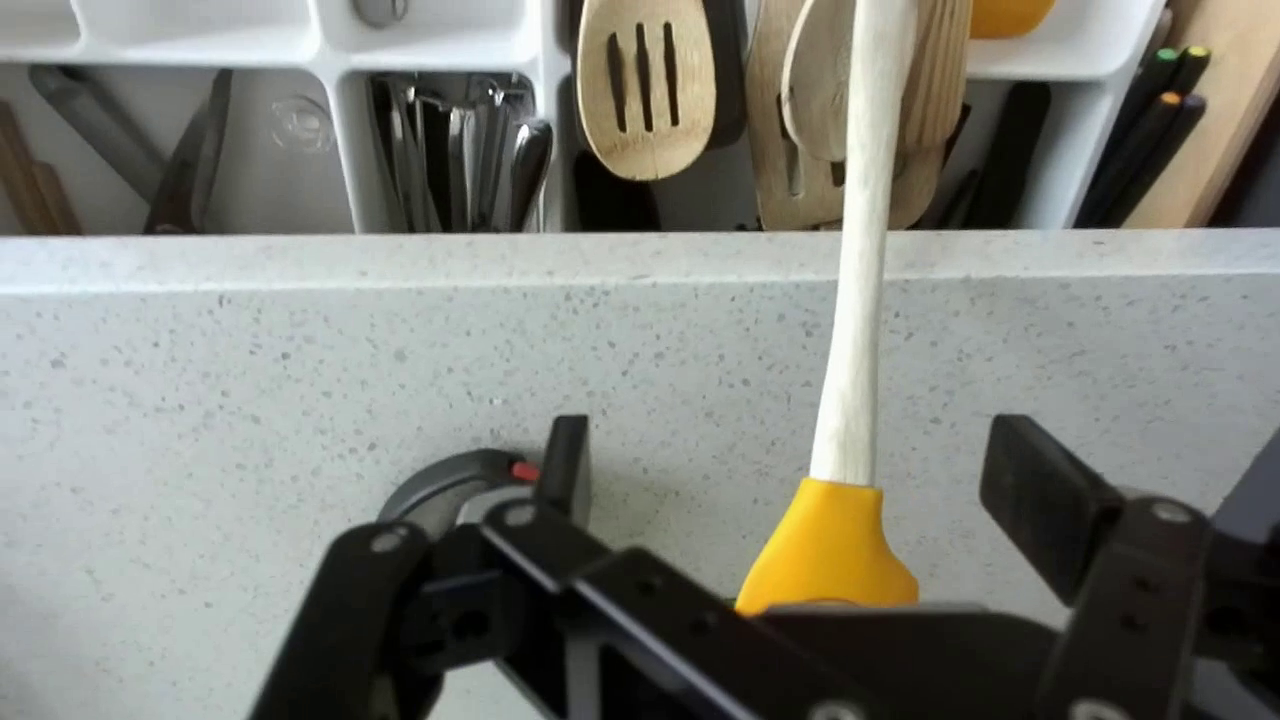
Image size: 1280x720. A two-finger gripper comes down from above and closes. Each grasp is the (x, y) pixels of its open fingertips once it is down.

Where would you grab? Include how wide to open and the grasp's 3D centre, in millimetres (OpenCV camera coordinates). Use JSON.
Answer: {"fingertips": [[787, 454], [920, 549]], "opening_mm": 77, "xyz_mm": [72, 49, 249]}

